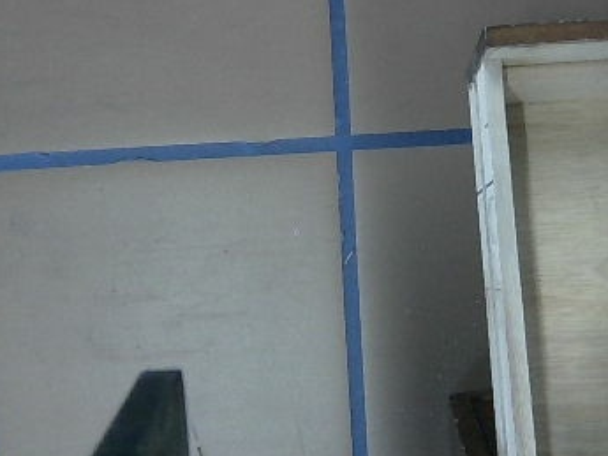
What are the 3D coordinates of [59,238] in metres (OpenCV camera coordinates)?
(-0.155, 0.006, 0.541)

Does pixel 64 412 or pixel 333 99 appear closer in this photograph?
pixel 333 99

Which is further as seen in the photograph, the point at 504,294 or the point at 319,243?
the point at 319,243

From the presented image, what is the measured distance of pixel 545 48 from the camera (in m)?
0.348

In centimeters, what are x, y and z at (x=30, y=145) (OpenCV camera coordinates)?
(-17.3, -5.3, 53.7)

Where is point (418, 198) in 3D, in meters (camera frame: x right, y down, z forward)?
(0.073, -0.019, 0.519)

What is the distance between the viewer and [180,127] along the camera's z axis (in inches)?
20.79

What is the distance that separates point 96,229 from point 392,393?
21.6cm

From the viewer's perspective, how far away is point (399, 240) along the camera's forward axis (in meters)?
0.522

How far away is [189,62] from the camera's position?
20.62 inches

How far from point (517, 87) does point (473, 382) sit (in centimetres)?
21.5

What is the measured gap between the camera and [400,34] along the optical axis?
0.511 metres

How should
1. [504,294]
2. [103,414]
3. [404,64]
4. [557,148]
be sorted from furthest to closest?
1. [103,414]
2. [404,64]
3. [557,148]
4. [504,294]

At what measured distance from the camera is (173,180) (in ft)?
1.744

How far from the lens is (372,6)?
51.1 cm

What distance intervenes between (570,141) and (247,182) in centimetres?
20.9

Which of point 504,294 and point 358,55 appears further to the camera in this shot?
point 358,55

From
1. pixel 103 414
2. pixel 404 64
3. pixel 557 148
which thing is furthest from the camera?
pixel 103 414

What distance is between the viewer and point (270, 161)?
1.723 ft

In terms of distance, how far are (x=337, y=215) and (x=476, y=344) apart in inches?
4.77

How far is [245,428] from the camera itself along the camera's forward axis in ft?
1.779

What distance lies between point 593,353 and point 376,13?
0.247 metres

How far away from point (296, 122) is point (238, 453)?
216mm
